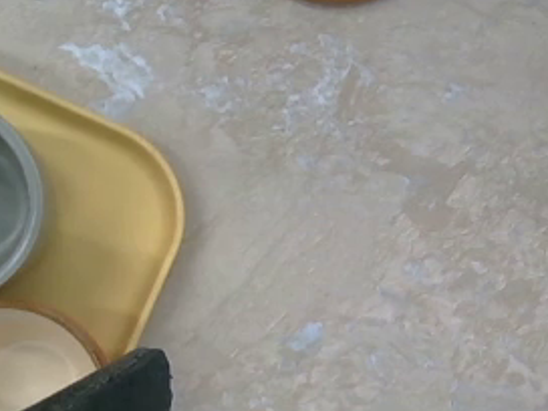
Give me the range from the camera to the point at (391,7). Round it. Answer in a sentence. Answer: The z-distance from the camera to the point at (391,7) is 0.33m.
how far away is the point at (27,166) from the camera in this shot
Round it. Answer in a sentence. Answer: The distance between the lens and the point at (27,166) is 0.26m.
depth of the point at (444,85)
Round it. Answer in a sentence. Answer: The camera sees the point at (444,85) at a depth of 0.33m.
What is the distance between the camera and the point at (428,377)? Round it. Answer in a sentence. Answer: Measured from the camera, the point at (428,377) is 0.32m away.
